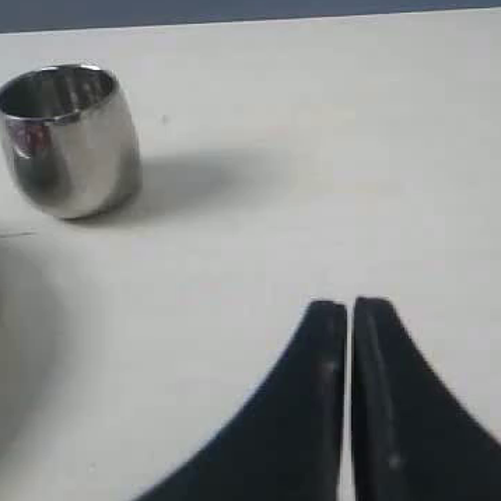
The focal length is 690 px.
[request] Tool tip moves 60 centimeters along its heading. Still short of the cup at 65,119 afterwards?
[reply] No
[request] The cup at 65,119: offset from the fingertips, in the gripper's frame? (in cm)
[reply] left by 15, down by 4, forward by 26
